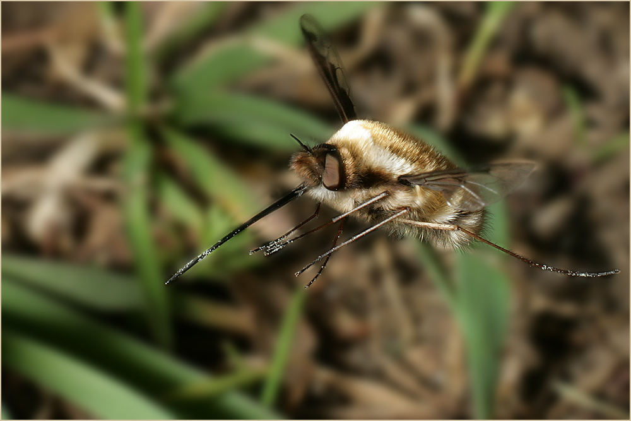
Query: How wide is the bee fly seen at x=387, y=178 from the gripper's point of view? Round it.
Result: Side to side, the width of the bee fly seen at x=387, y=178 is about 1 cm.
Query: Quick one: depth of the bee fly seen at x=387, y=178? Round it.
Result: Measured from the camera, the bee fly seen at x=387, y=178 is 4 cm away.
